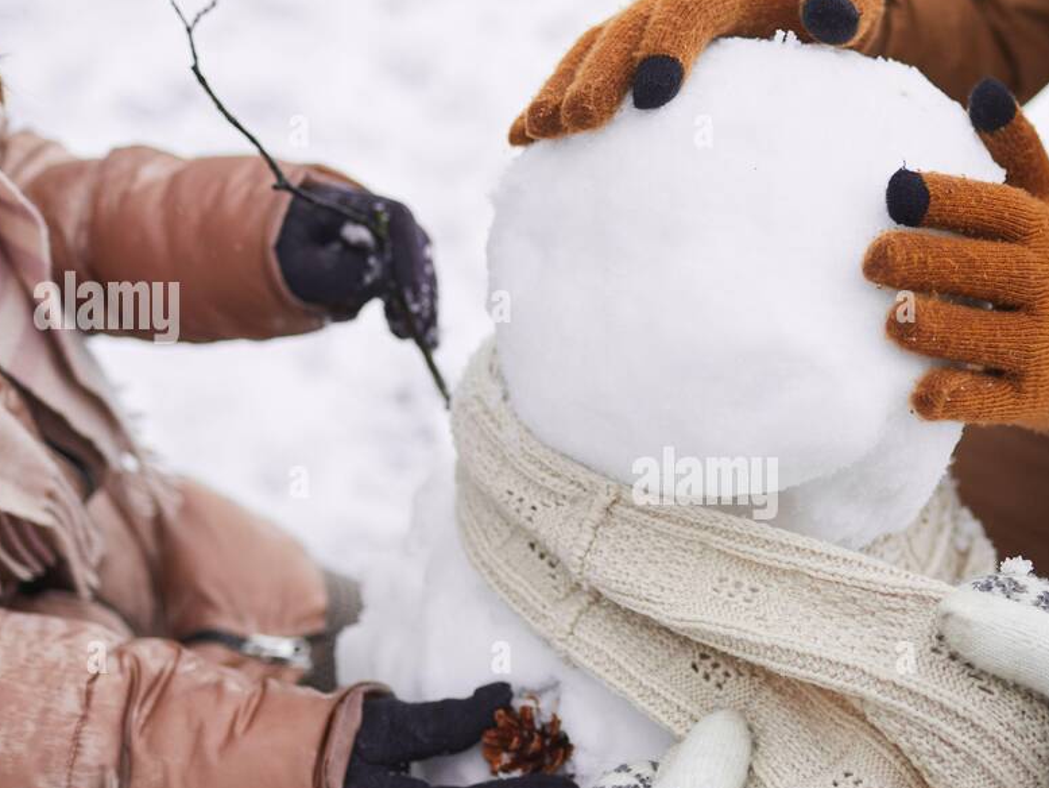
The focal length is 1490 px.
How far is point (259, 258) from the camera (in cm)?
93.1
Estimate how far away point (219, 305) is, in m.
0.955
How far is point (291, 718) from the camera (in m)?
0.779
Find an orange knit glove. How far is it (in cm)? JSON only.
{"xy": [700, 22], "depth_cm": 67.5}
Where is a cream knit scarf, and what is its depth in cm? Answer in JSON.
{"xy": [821, 718], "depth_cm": 69.5}
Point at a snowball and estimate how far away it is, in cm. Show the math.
Position in the image: (732, 285)
Edge pixels: (742, 513), (757, 42)
Size in pixels = √((757 - 742)² + (513 - 42)²) = 471 px
True size ≈ 20.0 cm
Depth = focal length · true size / size in pixels = 1490 · 20.0 / 471 = 63.3 cm
